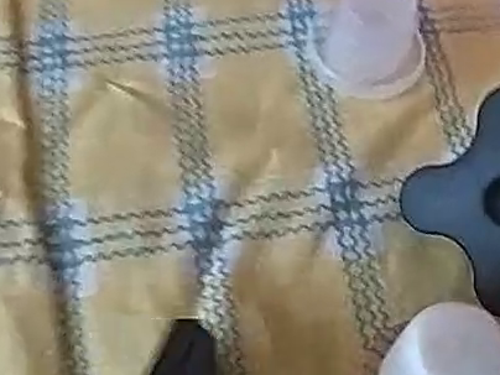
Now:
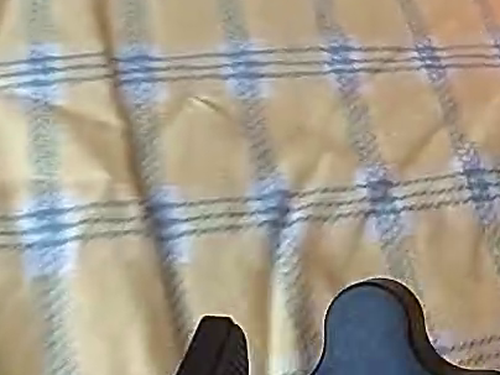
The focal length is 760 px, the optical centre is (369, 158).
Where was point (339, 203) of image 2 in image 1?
[289, 214]
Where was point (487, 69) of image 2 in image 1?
[493, 33]
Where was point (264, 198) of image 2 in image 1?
[191, 210]
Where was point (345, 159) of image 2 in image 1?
[301, 154]
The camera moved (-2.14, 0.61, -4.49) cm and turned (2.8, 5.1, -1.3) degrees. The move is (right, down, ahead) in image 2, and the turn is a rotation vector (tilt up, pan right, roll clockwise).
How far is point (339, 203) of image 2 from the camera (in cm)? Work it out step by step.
Same point in image 1: (289, 214)
Lens distortion: small
Without the rotation = (289, 214) rotated by (-2.8, -5.1, 1.3) degrees = (217, 250)
Shift in x = 217 - 339 = -122 px
Pixels from centre = 217 - 369 = -152 px
Depth = (focal length * move right - pixels from centre * move ahead) / shift = (760 * (-2.14) - (-152) * (-4.49)) / (-122) = (-1626.4 - 682.48) / (-122) = -2308.88 / (-122) = 18.9 cm
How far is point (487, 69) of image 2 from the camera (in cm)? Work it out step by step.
Same point in image 1: (493, 33)
Lens distortion: small
Without the rotation = (493, 33) rotated by (-2.8, -5.1, 1.3) degrees = (426, 74)
Shift in x = 426 - 487 = -61 px
Pixels from centre = 426 - 369 = 57 px
Depth = (focal length * move right - pixels from centre * move ahead) / shift = (760 * (-2.14) - 57 * (-4.49)) / (-61) = (-1626.4 - (-255.93)) / (-61) = -1370.47 / (-61) = 22.5 cm
